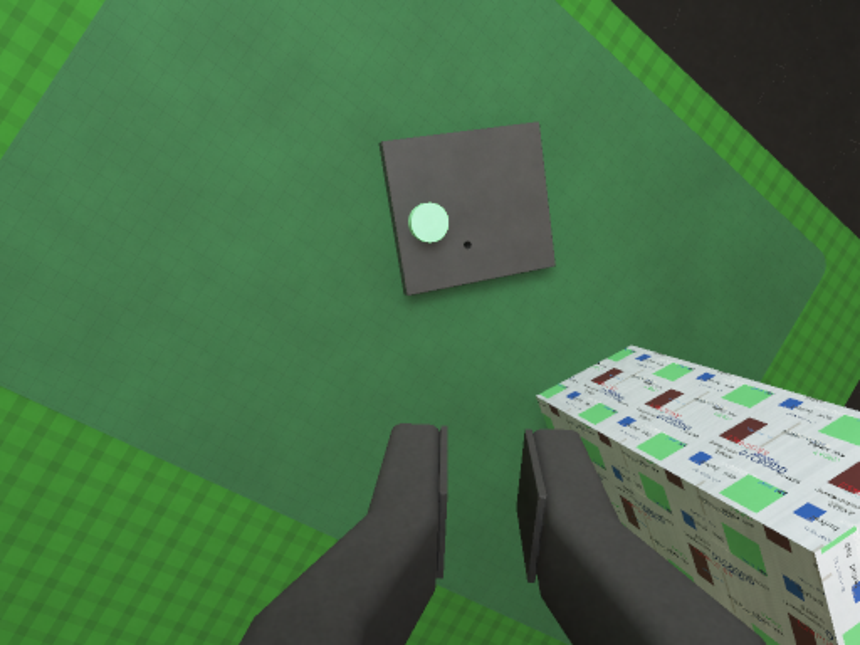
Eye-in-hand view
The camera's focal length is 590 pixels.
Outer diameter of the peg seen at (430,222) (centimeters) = 2
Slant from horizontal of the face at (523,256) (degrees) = 0
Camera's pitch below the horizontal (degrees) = 71
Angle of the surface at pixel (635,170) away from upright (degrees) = 90
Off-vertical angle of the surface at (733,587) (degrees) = 0
